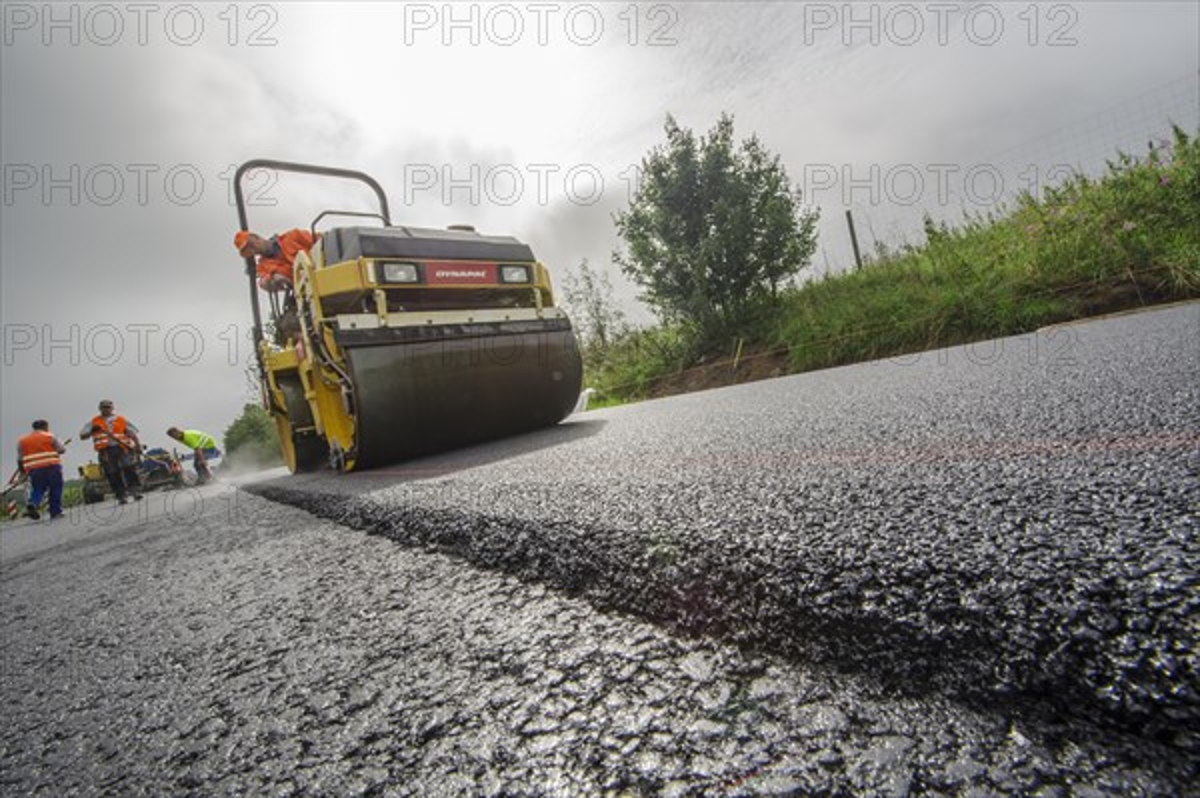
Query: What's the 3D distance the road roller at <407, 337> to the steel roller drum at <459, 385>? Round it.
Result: Best guess: 0.4 metres.
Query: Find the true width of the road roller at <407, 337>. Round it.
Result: Best guess: 1.5 metres.
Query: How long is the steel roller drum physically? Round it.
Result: It's about 1.4 metres long.
